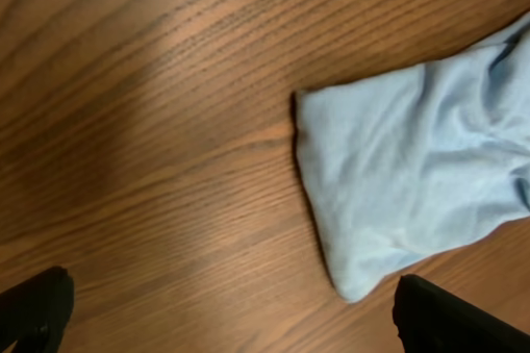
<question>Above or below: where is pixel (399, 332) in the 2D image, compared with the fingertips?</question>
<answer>Below</answer>
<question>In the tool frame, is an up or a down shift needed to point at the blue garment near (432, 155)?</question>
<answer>Down</answer>
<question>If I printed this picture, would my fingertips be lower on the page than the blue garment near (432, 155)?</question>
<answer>Yes</answer>
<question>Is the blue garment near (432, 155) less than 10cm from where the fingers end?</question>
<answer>No</answer>
